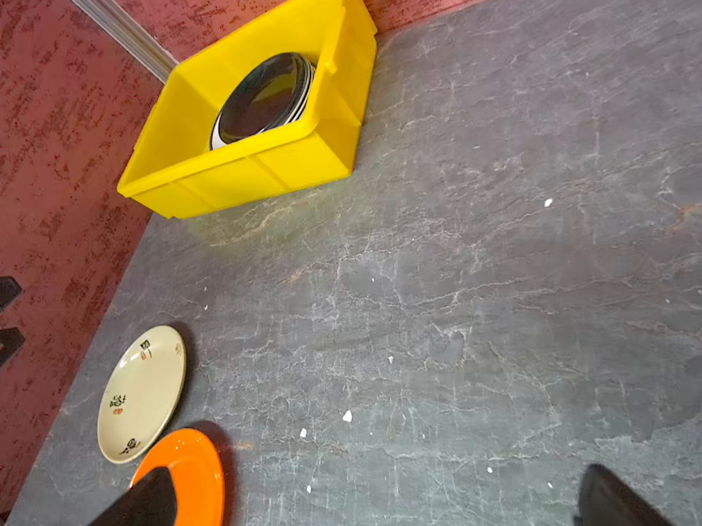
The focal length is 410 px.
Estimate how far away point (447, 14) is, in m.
0.525
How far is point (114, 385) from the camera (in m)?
0.535
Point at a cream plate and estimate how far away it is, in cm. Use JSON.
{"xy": [142, 393], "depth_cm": 51.6}
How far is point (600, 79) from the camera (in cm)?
37.0
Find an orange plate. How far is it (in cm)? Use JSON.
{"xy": [187, 454], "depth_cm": 41.4}
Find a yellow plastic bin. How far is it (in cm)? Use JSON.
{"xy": [187, 179], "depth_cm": 53.7}
